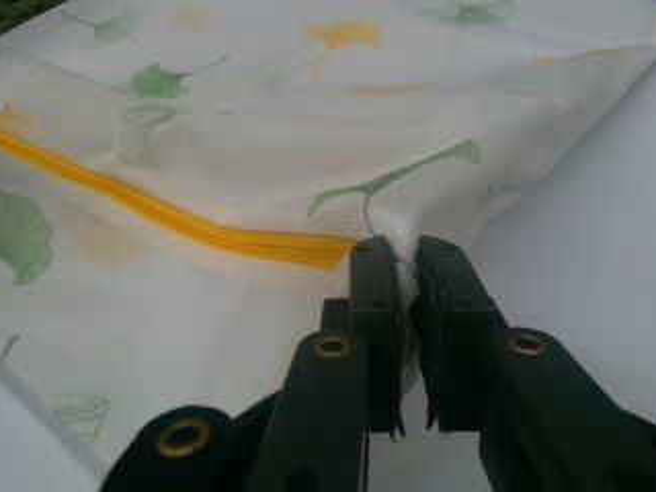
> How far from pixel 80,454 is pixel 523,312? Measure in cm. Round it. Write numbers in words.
seventeen centimetres
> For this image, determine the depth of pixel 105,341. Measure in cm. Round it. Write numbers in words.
nineteen centimetres
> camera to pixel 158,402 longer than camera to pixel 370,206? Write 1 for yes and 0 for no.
1
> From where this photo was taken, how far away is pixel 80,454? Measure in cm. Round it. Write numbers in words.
seventeen centimetres
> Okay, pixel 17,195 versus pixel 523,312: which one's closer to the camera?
pixel 523,312
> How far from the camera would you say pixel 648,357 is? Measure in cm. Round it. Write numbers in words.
fifteen centimetres
